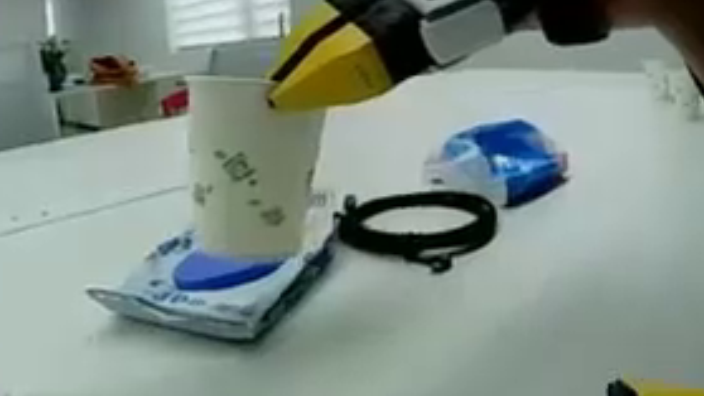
<question>Putting the blue plastic packet at <508, 162> into the spot the paper cup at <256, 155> currently occupies means moving it which way in the image, left or right?</question>
<answer>Left</answer>
<question>Which way, left or right, would the paper cup travel in the picture if someone kicked it straight away from the blue plastic packet at <508, 162>?</question>
<answer>Left</answer>
<question>Suppose a depth sensor's output is colored so far things are bright and near things are dark. Which of the paper cup or the blue plastic packet at <508, 162> shows up brighter?</question>
<answer>The blue plastic packet</answer>
<question>If the rule is 'grab the paper cup unless it is farther from the camera than the blue plastic packet at <508, 162>', should the paper cup be grabbed?</question>
<answer>Yes</answer>
